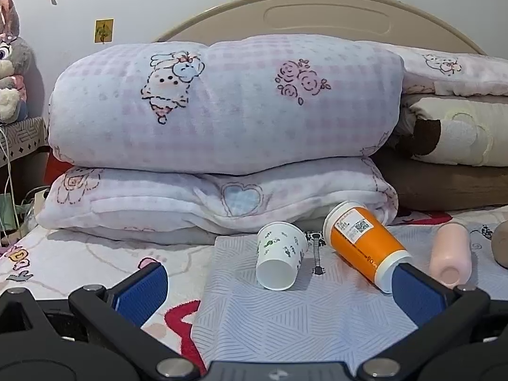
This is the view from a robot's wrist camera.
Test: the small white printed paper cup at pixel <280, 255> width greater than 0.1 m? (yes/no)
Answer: no
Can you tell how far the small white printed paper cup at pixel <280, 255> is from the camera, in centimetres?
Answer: Estimated at 44.0 cm.
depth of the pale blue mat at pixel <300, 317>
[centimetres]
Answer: 39.6 cm, roughly.
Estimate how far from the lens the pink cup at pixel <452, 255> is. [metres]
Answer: That's 0.412 m.
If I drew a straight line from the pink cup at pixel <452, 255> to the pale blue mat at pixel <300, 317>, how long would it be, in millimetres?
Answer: Around 212 mm, point to point.
